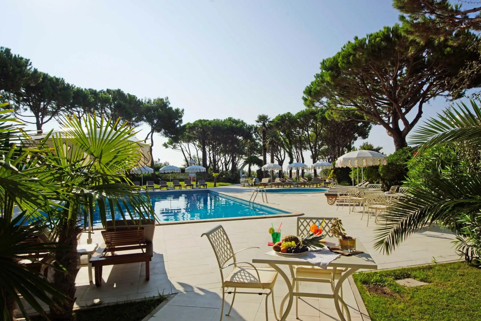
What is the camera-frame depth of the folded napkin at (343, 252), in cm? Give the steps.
Edge pixels: (327, 246), (362, 253)
Physical size parallel to the image plane ≈ 30.6 cm
Size in the image = √((362 − 327)² + (253 − 246)²) = 36 px
Focal length ≈ 310 px
Distance = focal length × physical size ÷ size in the image = 310 × 30.6 ÷ 36 = 263.5 cm
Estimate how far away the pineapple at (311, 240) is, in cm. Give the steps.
Edge pixels: (301, 240), (323, 242)
Physical size parallel to the image plane ≈ 20.0 cm
Size in the image = √((323 − 301)² + (242 − 240)²) = 22 px
Distance = focal length × physical size ÷ size in the image = 310 × 20.0 ÷ 22 = 281.8 cm
